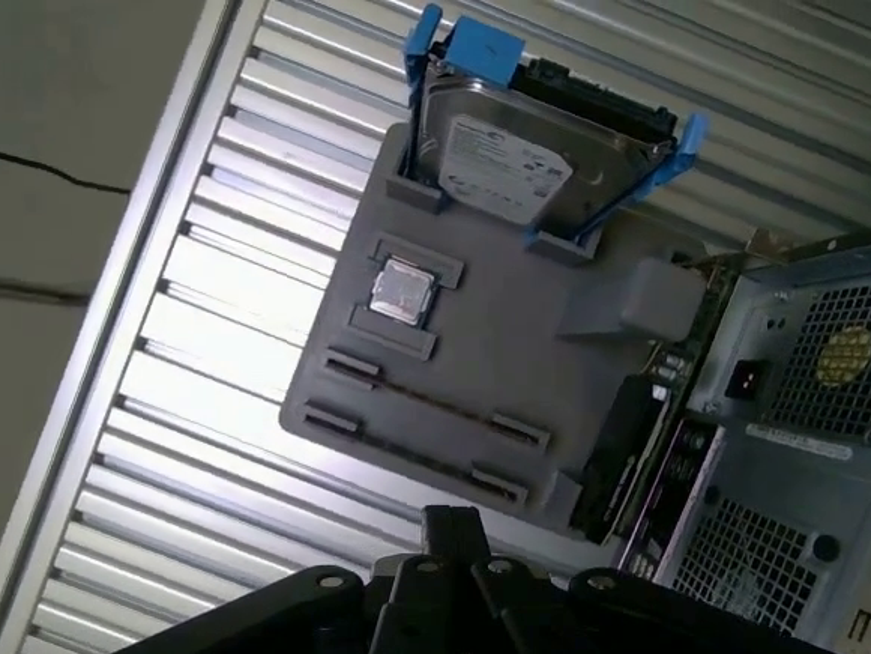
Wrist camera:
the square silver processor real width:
3.3cm.
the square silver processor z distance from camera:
35.8cm.
